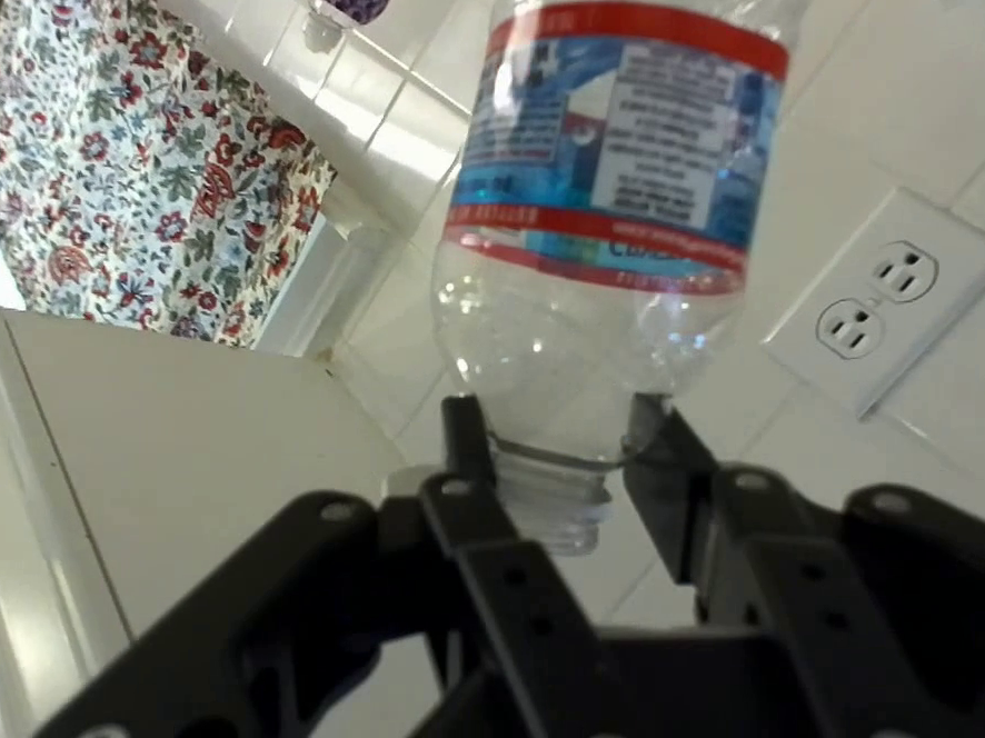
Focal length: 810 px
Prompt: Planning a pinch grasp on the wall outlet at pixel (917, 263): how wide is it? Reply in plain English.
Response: 2.6 in, roughly.

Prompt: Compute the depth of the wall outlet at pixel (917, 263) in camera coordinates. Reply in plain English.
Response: 16.5 in.

